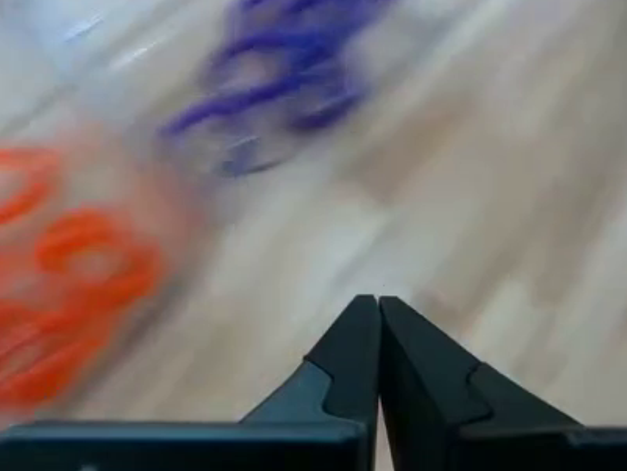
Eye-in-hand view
Which is at a greater distance from the camera, the spot at (135,141) or the spot at (346,19)? the spot at (346,19)
Of the two, the spot at (296,50) and the spot at (5,186), which one is farther back? the spot at (296,50)
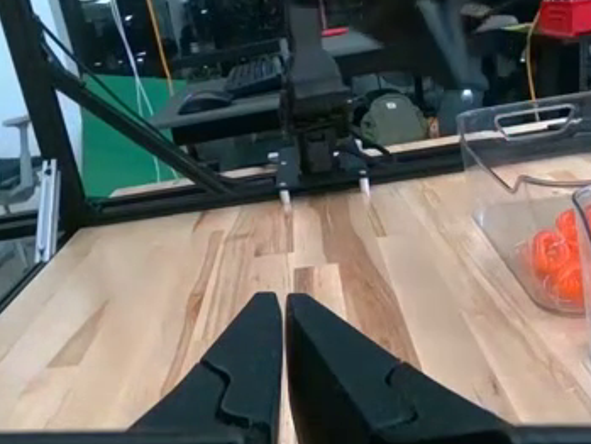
Which is at a greater distance from the camera, the spot at (119,12) or the spot at (271,288)? the spot at (119,12)
Of the two, the spot at (568,422) and the spot at (97,56), which one is farther back? the spot at (97,56)
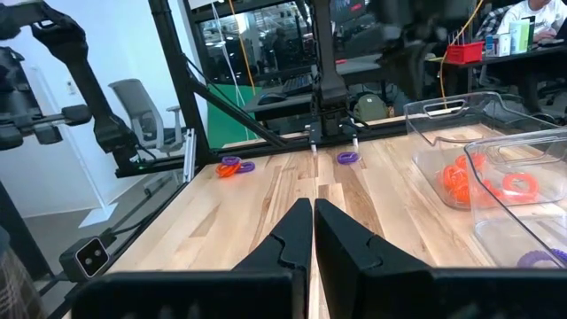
Which is at a greater distance from the camera, the spot at (48,276) or the spot at (134,145)? the spot at (48,276)
Of the two, the spot at (49,74) and the spot at (524,297), which one is farther back? the spot at (49,74)
